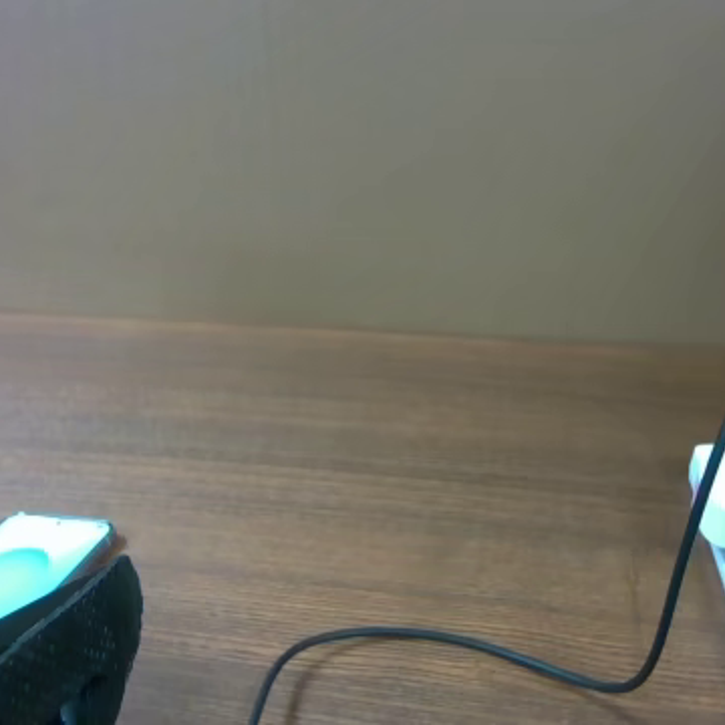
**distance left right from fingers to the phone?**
Left by 22.6cm.

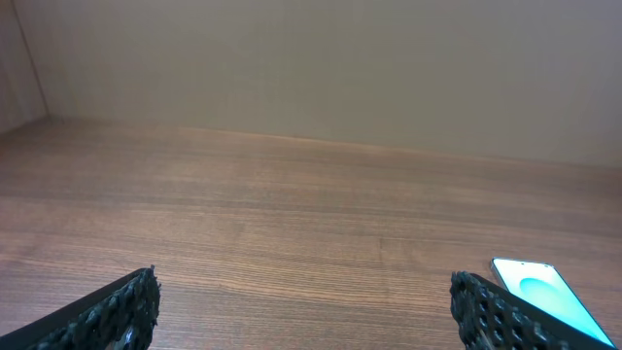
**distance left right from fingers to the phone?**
Right by 23.3cm.

